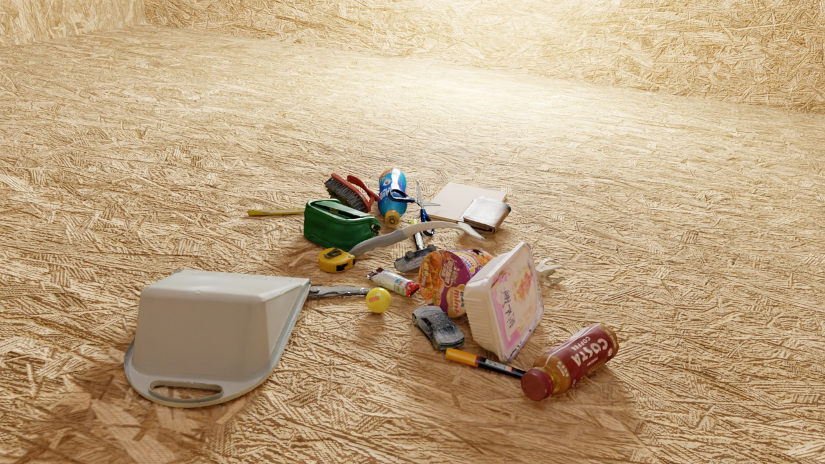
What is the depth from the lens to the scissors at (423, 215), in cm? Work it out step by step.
Opposite edges: (390, 189), (433, 234)
True span across the line of sight ~ 13.0 cm
Apparent span = sqrt((433 - 390)**2 + (234 - 189)**2) = 62 px
Focal length ~ 590 px
Depth = focal length * true span / apparent span = 590 * 13.0 / 62 = 123.7 cm
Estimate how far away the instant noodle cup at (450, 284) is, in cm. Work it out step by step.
Opposite edges: (481, 249), (448, 316)
True span across the line of sight ~ 12.2 cm
Apparent span = sqrt((481 - 448)**2 + (316 - 249)**2) = 75 px
Depth = focal length * true span / apparent span = 590 * 12.2 / 75 = 96.0 cm
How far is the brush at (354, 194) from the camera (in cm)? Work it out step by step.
Opposite edges: (331, 174), (378, 200)
True span across the line of sight ~ 11.5 cm
Apparent span = sqrt((378 - 331)**2 + (200 - 174)**2) = 54 px
Depth = focal length * true span / apparent span = 590 * 11.5 / 54 = 125.6 cm
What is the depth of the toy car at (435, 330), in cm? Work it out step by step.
Opposite edges: (422, 306), (456, 348)
True span across the line of sight ~ 8.3 cm
Apparent span = sqrt((456 - 422)**2 + (348 - 306)**2) = 54 px
Depth = focal length * true span / apparent span = 590 * 8.3 / 54 = 90.7 cm
